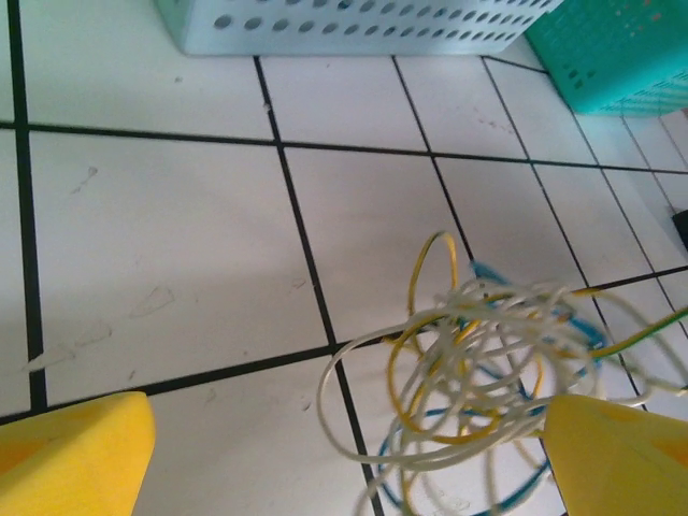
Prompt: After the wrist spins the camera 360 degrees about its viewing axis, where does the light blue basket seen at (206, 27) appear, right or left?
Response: left

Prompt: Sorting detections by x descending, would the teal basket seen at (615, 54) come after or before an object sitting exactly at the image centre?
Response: before

